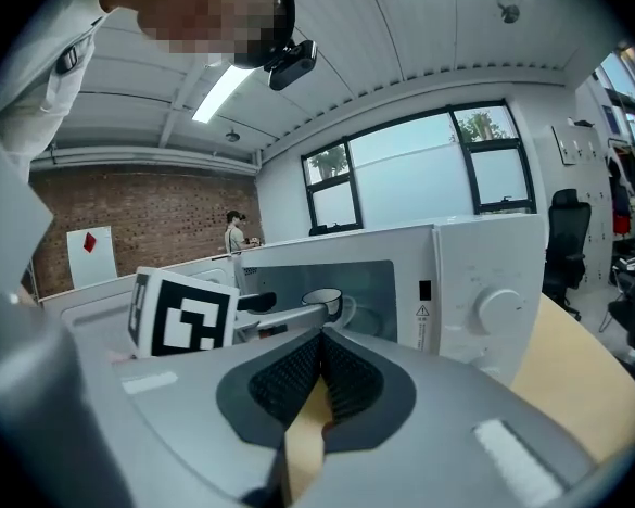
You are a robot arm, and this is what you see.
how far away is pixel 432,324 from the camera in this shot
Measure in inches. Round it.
About 6 in
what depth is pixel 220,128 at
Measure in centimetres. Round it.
About 194 cm
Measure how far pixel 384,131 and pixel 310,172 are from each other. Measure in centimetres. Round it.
About 144 cm
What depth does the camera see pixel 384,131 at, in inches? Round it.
About 80 in
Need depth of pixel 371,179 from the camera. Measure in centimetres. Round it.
About 230 cm
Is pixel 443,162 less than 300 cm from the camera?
Yes
